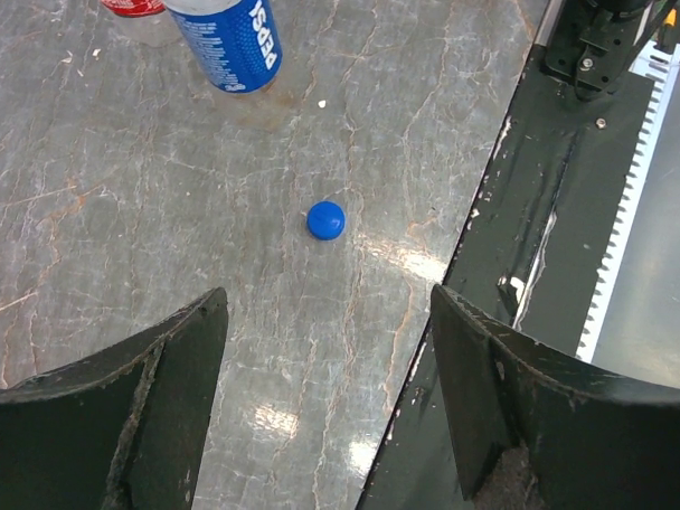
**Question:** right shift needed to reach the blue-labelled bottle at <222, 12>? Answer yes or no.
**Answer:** no

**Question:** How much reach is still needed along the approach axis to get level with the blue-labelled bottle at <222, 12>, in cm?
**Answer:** Around 16.2 centimetres to go.

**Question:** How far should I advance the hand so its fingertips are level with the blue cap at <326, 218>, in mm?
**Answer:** 157 millimetres along the approach axis.

